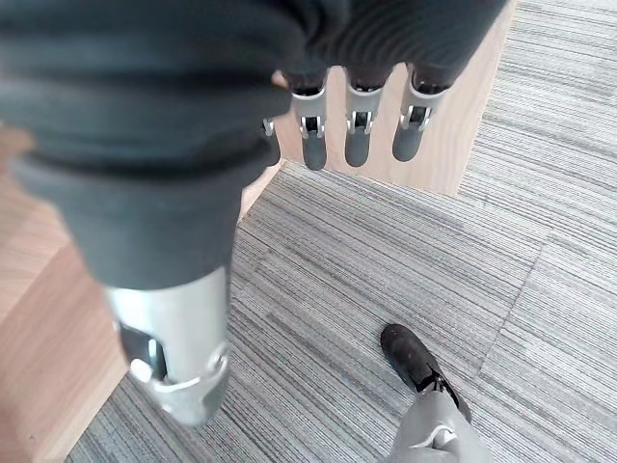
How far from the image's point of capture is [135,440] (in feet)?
1.839

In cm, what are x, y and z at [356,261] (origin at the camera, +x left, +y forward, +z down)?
(-12.3, 59.8, 3.1)

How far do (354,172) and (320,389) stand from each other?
0.444 m

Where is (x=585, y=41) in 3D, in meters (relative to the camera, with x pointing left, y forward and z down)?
(-0.670, 0.681, -0.469)

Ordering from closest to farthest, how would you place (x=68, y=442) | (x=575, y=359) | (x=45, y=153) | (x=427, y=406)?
(x=45, y=153)
(x=427, y=406)
(x=575, y=359)
(x=68, y=442)

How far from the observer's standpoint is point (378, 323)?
21.52 inches

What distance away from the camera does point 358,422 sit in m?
0.499

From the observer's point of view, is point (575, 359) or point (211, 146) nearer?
point (211, 146)

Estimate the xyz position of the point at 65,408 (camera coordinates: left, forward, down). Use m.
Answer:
(0.397, 0.528, 0.282)

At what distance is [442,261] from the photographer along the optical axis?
0.563m

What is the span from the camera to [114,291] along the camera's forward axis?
0.062 metres

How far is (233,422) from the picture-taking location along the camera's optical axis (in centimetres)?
54.1

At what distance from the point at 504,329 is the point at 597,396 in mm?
145

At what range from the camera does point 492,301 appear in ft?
1.707

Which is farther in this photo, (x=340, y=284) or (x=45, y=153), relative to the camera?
(x=340, y=284)

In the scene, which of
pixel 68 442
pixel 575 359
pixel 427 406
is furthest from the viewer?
pixel 68 442

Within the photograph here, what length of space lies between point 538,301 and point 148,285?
625mm

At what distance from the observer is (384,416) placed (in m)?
0.495

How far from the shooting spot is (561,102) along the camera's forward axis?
635 mm

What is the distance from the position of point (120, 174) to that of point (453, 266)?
599 mm

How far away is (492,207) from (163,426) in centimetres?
73.7

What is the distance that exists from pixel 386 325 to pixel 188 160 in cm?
54.6

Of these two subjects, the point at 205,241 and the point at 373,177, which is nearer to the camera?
the point at 205,241
